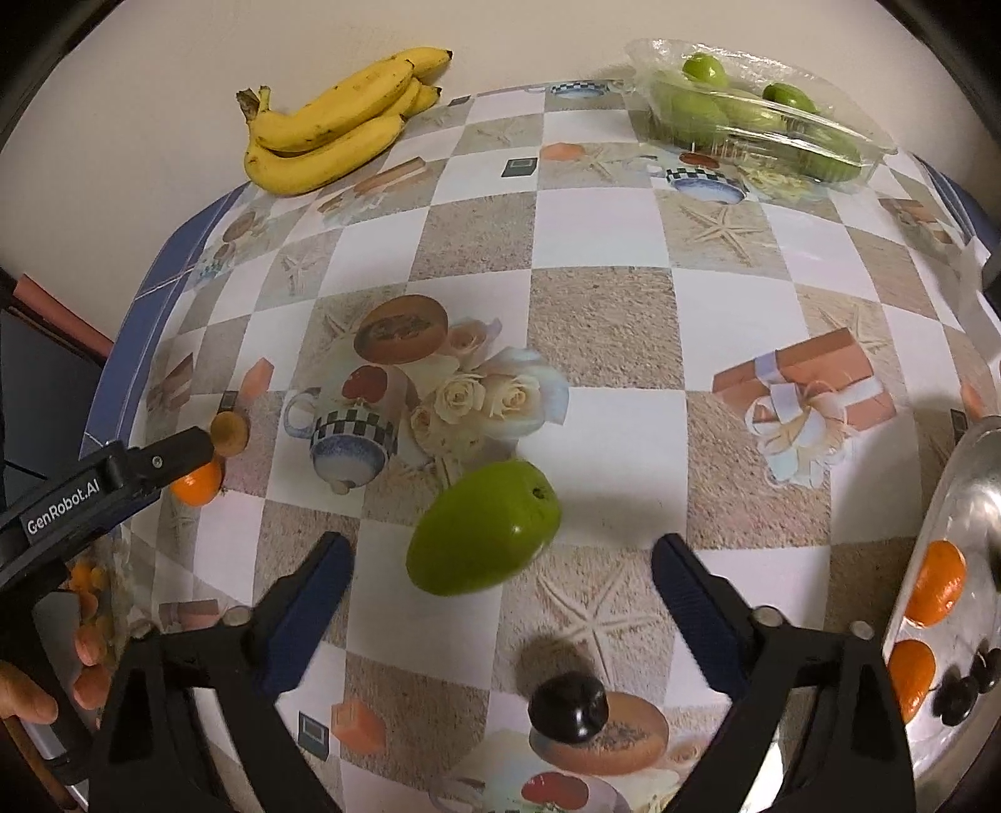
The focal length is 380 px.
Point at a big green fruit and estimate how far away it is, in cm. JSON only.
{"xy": [483, 527], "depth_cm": 11.2}
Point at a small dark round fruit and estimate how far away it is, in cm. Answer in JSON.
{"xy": [568, 698], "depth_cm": 10.0}
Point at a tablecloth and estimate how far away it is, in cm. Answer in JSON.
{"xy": [600, 326], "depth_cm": 15.7}
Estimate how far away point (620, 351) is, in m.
0.152
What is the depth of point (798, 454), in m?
0.120
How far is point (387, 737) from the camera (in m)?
0.124
